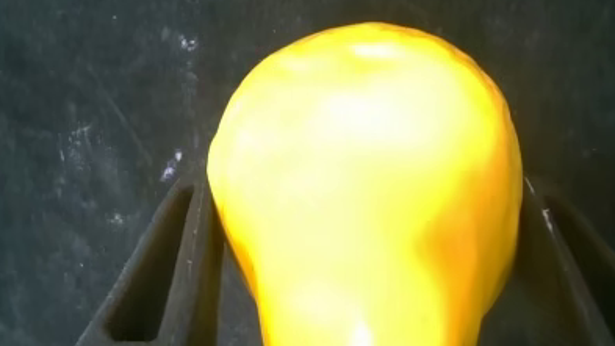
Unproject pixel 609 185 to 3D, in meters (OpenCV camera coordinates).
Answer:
(0.080, 0.003, 0.132)

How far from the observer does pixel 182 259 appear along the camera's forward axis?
100 mm

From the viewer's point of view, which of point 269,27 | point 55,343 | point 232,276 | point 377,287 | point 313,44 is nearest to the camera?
point 377,287

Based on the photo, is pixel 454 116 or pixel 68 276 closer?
pixel 454 116

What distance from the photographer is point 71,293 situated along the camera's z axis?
17.2 cm

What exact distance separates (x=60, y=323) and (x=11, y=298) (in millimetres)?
19

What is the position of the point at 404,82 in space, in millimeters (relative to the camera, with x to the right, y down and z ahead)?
(18, -17, 97)

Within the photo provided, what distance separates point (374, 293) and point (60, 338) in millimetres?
142

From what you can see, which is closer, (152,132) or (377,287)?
(377,287)

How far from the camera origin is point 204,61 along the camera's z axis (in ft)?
0.456

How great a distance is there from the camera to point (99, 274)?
0.168m

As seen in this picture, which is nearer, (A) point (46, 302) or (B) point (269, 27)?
(B) point (269, 27)

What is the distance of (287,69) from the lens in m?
0.106

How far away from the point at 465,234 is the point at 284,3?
0.246 ft

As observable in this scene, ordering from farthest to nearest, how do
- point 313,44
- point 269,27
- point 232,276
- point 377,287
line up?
point 232,276
point 269,27
point 313,44
point 377,287

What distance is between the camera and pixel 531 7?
122 mm

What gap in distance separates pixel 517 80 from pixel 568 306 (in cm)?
6.0

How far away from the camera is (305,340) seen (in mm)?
86

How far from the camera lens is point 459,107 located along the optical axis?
0.095 metres

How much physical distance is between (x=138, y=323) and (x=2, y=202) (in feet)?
0.319

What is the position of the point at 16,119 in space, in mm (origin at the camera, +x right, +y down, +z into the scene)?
(-86, -16, 154)

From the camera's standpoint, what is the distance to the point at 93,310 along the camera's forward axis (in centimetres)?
17.3
